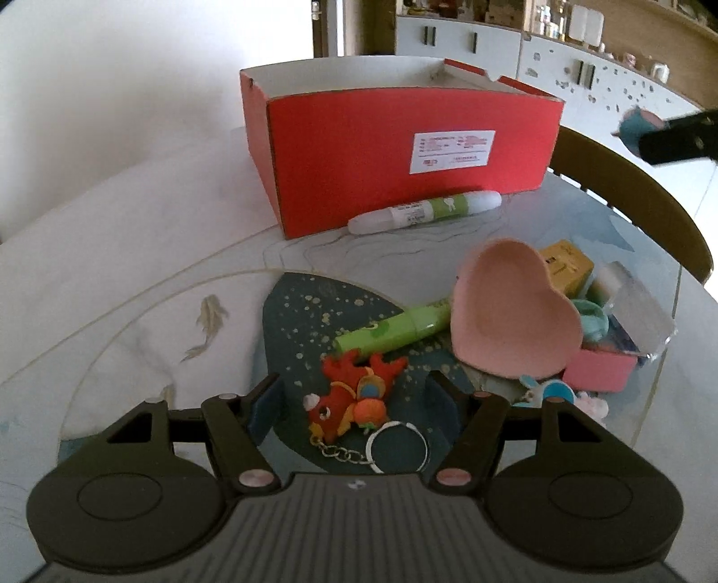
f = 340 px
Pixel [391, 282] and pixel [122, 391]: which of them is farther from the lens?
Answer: pixel [391, 282]
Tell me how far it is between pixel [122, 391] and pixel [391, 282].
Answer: ~17.7cm
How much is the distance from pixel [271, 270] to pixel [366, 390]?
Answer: ~11.4cm
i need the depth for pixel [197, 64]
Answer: ~76.5cm
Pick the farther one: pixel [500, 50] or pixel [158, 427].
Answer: pixel [500, 50]
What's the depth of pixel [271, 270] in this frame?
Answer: ~21.8cm
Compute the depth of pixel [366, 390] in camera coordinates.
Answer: ~14.2cm
